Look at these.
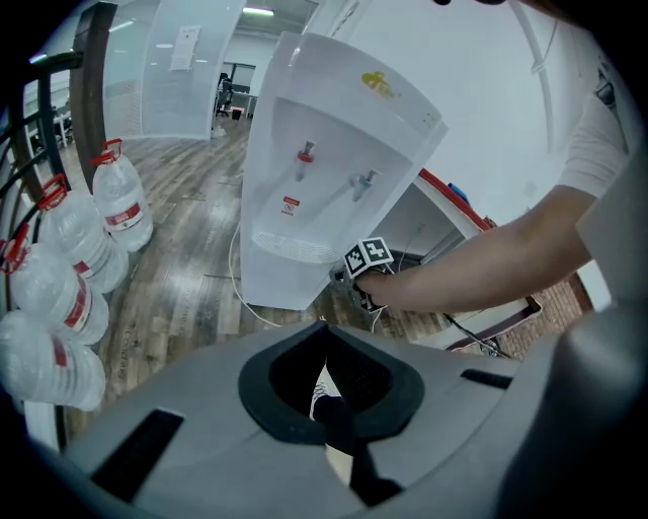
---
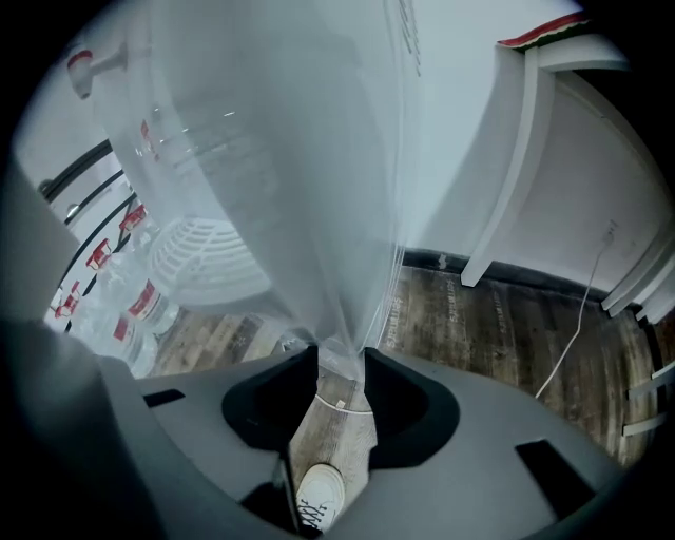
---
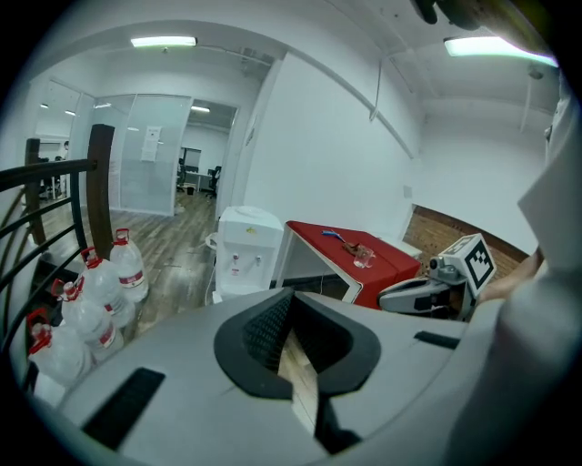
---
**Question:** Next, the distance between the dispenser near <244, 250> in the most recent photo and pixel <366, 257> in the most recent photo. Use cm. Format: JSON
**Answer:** {"answer_cm": 61}

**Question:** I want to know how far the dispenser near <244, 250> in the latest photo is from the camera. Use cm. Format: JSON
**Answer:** {"answer_cm": 62}

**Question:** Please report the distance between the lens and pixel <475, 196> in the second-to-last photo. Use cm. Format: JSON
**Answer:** {"answer_cm": 34}

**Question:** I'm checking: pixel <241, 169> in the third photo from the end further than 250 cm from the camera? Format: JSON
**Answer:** {"answer": false}

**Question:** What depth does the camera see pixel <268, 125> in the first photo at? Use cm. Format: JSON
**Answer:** {"answer_cm": 17}

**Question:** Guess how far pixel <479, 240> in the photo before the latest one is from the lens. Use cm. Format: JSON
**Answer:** {"answer_cm": 42}

